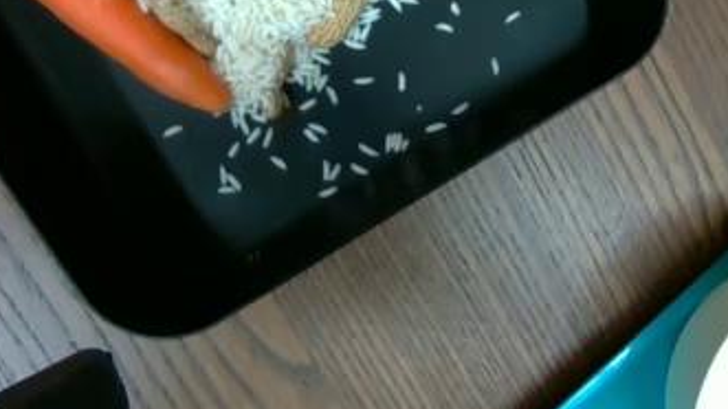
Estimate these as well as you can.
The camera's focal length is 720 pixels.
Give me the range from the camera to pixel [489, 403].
approx. 25.6 centimeters
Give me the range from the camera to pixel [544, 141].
approx. 24.2 centimeters
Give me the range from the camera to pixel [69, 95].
approx. 23.3 centimeters
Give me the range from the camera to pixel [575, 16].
approx. 23.3 centimeters
